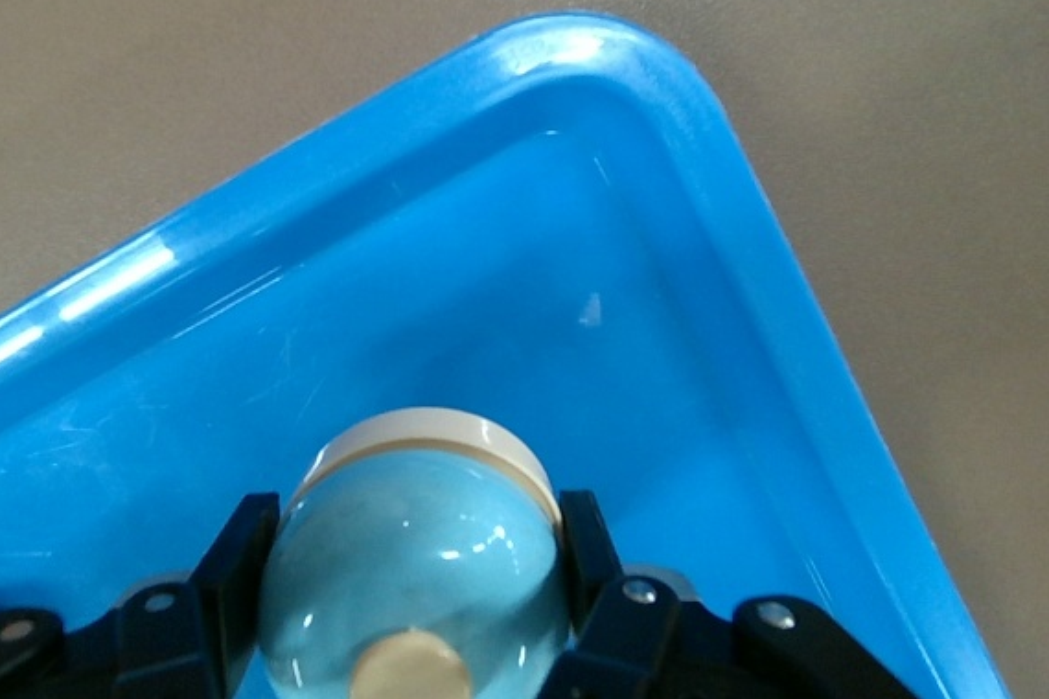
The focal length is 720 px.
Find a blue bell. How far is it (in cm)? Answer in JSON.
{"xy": [416, 556], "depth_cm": 12.2}
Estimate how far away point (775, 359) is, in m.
0.158
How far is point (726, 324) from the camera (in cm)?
16.9
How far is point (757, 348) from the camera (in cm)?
16.1
